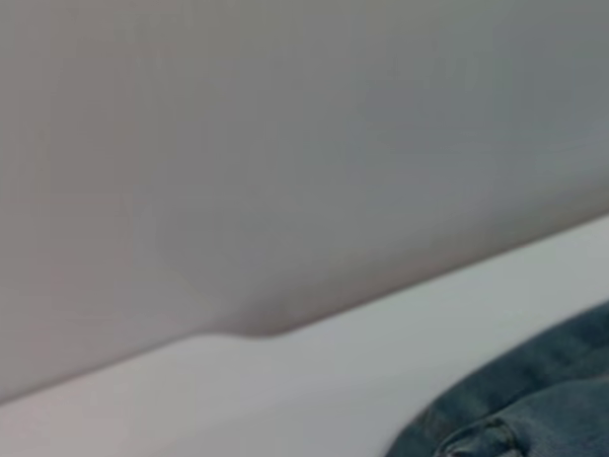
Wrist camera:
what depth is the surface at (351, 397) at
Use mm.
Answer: Its depth is about 332 millimeters.
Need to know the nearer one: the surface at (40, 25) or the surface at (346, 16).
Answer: The nearer one is the surface at (40, 25).
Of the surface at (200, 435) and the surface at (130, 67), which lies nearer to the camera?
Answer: The surface at (130, 67) is nearer the lens.
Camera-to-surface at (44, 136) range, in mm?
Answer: It's roughly 273 millimeters from the lens.
